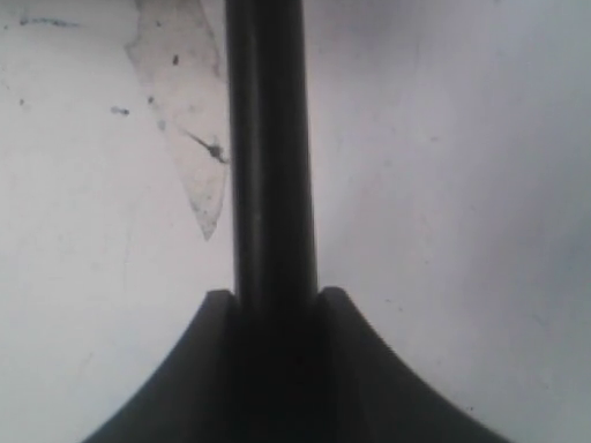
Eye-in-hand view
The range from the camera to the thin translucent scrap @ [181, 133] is 13.8 cm.
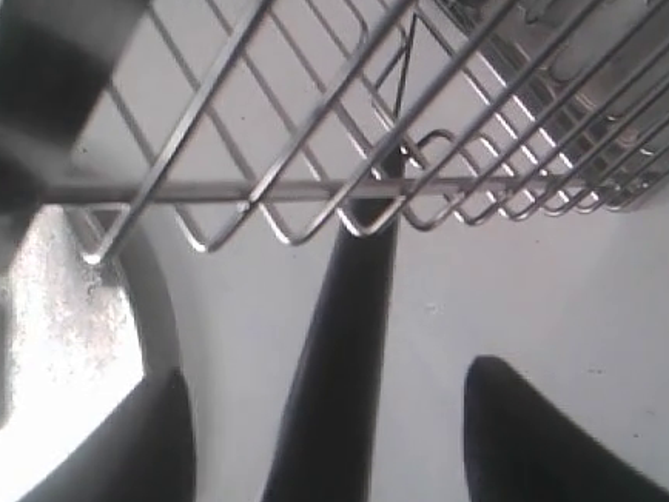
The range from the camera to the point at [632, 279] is 23.8 cm.
